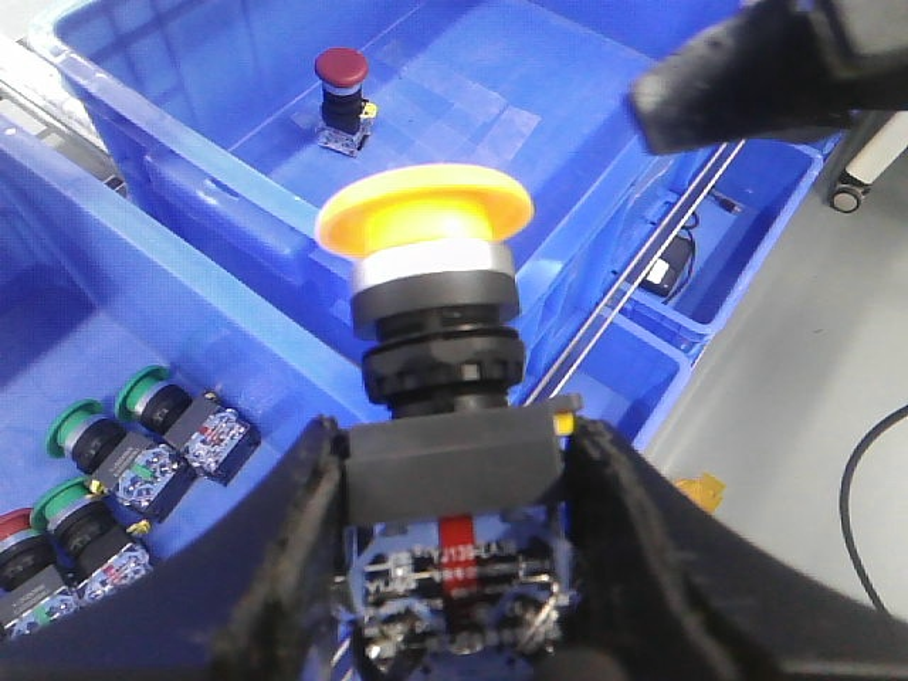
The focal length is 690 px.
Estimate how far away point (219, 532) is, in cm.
8.4
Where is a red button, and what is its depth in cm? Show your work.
Location: (342, 67)
Opposite edges: (315, 67), (368, 67)
Apparent span = 368 - 315 = 53 px
True span ≈ 4.1 cm
Depth = focal length × true span / apparent span = 690 × 4.1 / 53 = 53.4 cm
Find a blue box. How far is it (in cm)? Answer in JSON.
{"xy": [200, 92], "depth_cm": 49.0}
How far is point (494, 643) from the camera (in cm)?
10.9
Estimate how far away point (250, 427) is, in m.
0.41
